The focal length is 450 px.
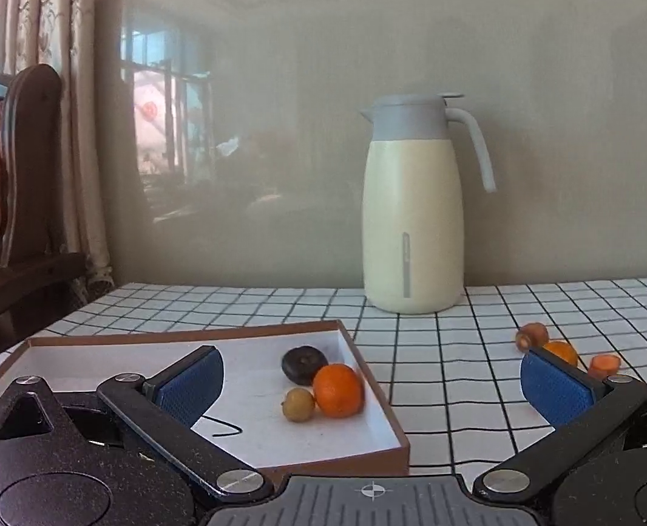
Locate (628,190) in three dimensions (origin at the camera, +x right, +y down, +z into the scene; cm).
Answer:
(47.7, -11.1, 59.2)

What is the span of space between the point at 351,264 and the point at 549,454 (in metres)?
0.65

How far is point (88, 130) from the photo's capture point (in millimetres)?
720

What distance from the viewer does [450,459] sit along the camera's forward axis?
28.7cm

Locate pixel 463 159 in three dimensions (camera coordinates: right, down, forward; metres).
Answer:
(0.204, -0.152, 0.633)

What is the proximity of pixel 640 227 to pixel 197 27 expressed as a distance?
0.81 metres

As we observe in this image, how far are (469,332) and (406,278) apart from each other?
0.339 feet

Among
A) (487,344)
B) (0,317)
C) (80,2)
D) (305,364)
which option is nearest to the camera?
(305,364)

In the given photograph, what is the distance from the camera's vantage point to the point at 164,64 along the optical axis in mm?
700

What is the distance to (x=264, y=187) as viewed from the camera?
71.3 cm

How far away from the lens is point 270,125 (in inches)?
27.11

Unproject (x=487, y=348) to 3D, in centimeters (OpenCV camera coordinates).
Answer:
(17.0, 9.1, 45.0)

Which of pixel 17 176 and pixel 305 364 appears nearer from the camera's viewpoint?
pixel 305 364

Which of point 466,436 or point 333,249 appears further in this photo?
point 333,249

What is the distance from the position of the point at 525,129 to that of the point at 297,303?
0.42 metres

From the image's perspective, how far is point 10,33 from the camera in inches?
25.86

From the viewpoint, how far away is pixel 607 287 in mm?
573

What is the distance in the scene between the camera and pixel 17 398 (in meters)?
0.08

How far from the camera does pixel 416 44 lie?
0.61m

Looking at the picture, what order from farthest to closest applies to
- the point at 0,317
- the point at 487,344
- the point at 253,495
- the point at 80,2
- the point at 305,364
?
the point at 80,2
the point at 0,317
the point at 487,344
the point at 305,364
the point at 253,495

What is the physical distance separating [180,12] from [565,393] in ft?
2.63

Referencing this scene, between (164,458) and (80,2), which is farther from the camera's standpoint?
(80,2)

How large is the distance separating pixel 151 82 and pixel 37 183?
26.5 centimetres
